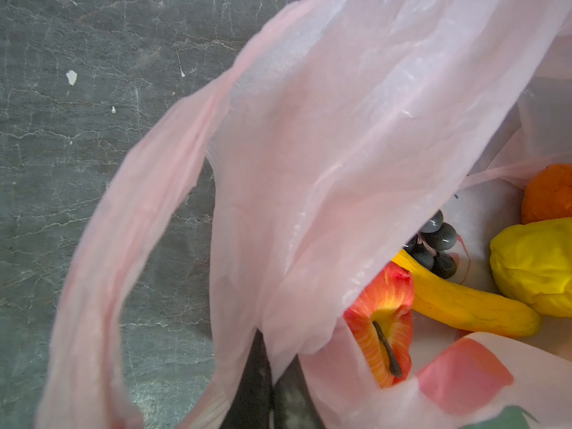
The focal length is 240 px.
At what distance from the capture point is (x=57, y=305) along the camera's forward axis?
0.130 meters

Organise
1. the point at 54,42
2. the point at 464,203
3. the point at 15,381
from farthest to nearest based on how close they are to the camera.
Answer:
the point at 464,203
the point at 54,42
the point at 15,381

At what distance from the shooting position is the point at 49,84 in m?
0.147

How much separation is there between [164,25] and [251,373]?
223 millimetres

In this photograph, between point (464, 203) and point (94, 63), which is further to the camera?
point (464, 203)

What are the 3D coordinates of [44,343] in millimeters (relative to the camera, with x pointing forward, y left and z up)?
(126, 131, -65)

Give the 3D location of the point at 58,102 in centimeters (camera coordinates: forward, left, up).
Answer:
(14.7, 15.0, 6.9)

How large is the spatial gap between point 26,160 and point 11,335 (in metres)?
0.093

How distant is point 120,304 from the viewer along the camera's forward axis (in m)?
0.138

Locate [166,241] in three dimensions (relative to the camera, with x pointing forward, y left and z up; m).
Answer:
(0.150, 0.077, -0.016)

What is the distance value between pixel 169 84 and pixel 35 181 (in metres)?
0.102

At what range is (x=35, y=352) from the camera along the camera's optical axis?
124 mm

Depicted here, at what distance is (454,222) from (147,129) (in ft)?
0.820

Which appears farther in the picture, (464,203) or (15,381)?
(464,203)

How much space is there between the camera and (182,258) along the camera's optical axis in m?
0.151

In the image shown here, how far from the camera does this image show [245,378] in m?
0.065

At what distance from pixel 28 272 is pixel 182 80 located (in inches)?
5.79

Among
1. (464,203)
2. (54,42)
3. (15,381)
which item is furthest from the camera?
(464,203)

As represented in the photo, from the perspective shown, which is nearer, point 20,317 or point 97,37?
point 20,317

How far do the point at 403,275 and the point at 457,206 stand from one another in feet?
0.450

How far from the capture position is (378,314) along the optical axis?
115mm

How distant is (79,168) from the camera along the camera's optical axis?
5.66 inches

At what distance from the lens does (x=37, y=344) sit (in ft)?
0.410
